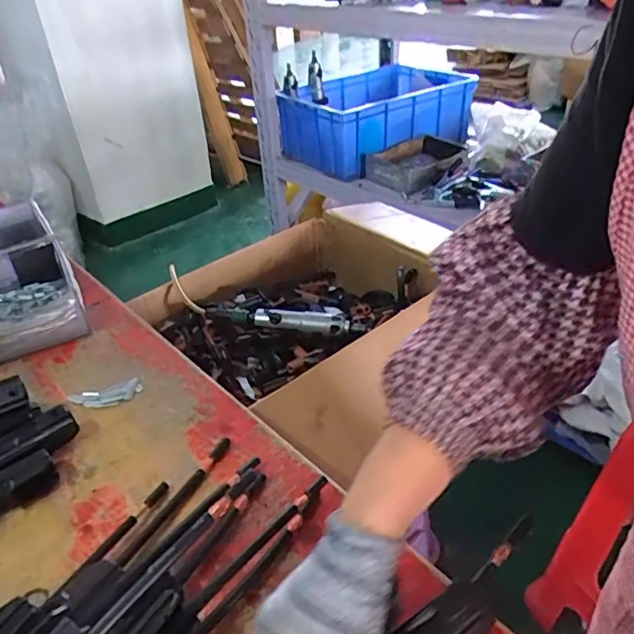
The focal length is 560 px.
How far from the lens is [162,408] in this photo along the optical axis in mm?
603

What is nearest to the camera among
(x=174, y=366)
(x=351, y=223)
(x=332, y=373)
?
(x=174, y=366)

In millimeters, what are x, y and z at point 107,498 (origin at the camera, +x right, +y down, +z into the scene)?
(-191, 166, 510)

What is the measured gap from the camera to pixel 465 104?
6.020ft

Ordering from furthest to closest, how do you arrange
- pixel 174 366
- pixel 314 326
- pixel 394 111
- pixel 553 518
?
pixel 394 111, pixel 553 518, pixel 314 326, pixel 174 366

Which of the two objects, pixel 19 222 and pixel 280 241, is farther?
pixel 280 241

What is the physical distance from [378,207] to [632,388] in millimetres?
939

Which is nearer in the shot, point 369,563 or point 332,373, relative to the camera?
point 369,563

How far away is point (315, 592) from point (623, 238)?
246 mm

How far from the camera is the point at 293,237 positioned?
1120mm

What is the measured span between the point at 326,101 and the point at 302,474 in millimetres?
1623

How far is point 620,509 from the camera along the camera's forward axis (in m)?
0.90

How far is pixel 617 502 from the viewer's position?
2.963 ft

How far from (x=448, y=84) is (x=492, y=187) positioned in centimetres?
48.7

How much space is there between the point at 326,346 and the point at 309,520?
0.43m

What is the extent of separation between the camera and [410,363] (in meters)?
0.35

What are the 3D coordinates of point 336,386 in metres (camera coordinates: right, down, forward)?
(0.026, 0.091, 0.739)

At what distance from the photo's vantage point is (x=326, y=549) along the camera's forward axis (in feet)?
1.03

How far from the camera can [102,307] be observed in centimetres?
78.2

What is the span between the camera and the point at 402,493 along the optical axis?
325 millimetres

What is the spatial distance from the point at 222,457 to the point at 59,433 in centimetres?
16.6

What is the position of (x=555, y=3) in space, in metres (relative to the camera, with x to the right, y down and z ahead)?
(0.522, -0.686, 1.228)

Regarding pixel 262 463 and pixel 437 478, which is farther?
pixel 262 463
